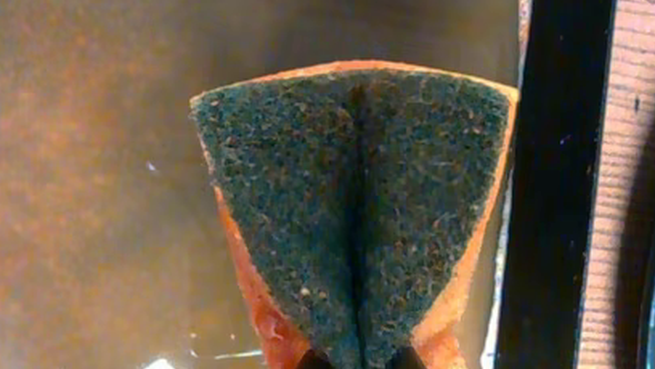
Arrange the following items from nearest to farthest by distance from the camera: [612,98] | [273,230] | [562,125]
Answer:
1. [273,230]
2. [562,125]
3. [612,98]

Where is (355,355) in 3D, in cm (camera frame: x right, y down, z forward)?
(0.4, 2.6, 8.1)

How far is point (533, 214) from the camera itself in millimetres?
150

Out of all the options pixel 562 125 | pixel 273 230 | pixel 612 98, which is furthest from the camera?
pixel 612 98

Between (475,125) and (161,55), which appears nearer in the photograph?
(475,125)

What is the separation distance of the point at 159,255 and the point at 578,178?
0.394 feet

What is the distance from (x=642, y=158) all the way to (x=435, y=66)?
81mm

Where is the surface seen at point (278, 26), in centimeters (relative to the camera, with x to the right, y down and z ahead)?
(-1.5, -4.7, 15.7)

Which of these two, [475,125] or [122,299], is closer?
[475,125]

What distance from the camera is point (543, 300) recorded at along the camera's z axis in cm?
14.4

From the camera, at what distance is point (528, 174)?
154 mm

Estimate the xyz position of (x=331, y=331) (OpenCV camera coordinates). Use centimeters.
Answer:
(0.1, 2.3, 8.1)

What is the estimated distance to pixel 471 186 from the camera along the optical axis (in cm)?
8.6

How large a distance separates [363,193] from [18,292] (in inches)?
4.60

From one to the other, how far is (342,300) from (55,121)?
11.1cm

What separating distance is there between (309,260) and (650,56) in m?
0.155

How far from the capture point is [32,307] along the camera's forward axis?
154mm

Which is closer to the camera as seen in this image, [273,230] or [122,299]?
[273,230]

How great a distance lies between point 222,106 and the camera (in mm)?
91

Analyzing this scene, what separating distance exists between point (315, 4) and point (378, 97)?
0.255ft

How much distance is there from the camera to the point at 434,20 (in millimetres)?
161

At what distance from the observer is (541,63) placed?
0.153 meters

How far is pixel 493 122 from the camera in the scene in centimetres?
8.7
